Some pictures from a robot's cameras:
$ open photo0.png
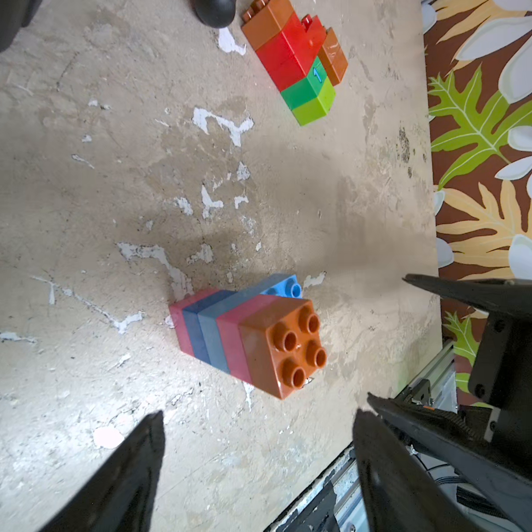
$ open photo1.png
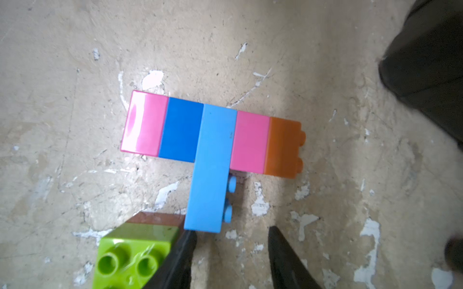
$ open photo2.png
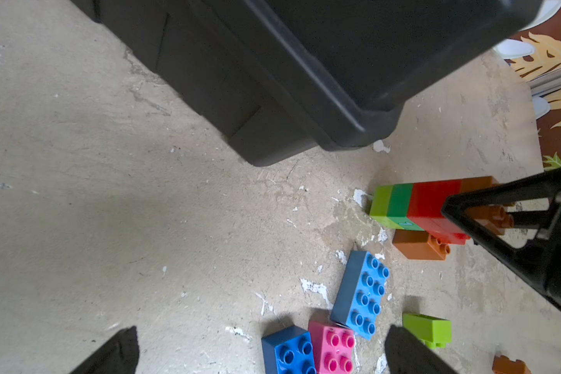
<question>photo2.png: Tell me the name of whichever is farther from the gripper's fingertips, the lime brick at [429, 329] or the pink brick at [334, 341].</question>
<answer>lime brick</answer>
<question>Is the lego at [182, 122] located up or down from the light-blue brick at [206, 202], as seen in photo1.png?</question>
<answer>up</answer>
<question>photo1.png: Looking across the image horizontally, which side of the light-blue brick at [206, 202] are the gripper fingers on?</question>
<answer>right</answer>
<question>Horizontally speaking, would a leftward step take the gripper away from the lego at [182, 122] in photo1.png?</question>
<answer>No</answer>
